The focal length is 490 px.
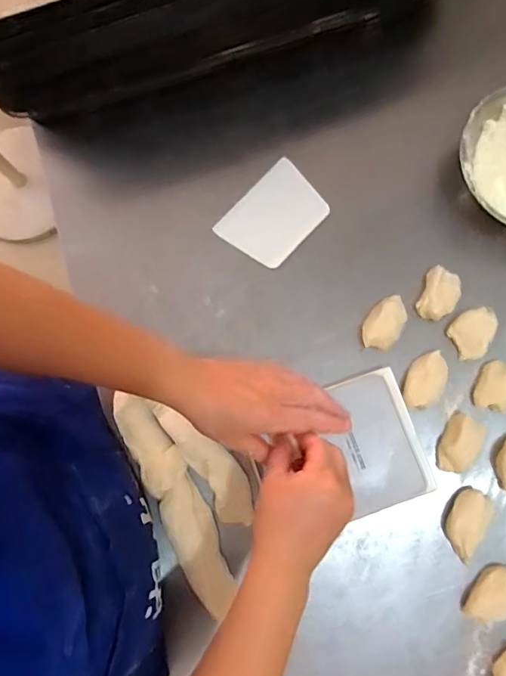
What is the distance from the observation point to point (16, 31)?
493mm

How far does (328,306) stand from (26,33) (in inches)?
16.64

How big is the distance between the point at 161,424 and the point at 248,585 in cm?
22.4

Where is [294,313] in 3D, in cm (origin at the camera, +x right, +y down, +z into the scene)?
(5.1, -2.9, 59.6)

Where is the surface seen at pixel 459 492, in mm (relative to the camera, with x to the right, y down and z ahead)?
(236, 176, 545)

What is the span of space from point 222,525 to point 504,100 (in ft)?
2.021

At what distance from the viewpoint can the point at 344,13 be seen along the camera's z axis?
626mm

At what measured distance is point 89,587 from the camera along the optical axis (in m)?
0.358

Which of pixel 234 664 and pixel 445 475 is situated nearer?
pixel 234 664

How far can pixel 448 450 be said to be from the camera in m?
0.554

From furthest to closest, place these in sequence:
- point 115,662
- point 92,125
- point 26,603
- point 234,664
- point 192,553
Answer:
point 92,125 > point 192,553 > point 115,662 > point 234,664 > point 26,603

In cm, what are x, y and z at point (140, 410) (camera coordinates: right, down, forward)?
(-12.8, 8.4, 56.5)

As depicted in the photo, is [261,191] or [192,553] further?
[261,191]

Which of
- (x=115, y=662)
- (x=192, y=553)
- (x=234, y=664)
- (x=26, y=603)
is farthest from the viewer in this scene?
(x=192, y=553)

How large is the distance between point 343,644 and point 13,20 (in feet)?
2.363

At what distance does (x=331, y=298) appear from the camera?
0.607 metres

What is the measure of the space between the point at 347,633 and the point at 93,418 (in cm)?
36.5

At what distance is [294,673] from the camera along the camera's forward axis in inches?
20.54

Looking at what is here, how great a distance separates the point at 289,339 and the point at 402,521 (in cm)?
24.8

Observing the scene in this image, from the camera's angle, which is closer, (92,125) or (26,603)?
(26,603)

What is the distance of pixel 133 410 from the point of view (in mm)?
563

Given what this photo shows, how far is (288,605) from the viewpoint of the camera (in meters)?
0.374

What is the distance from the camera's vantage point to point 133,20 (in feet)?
1.714
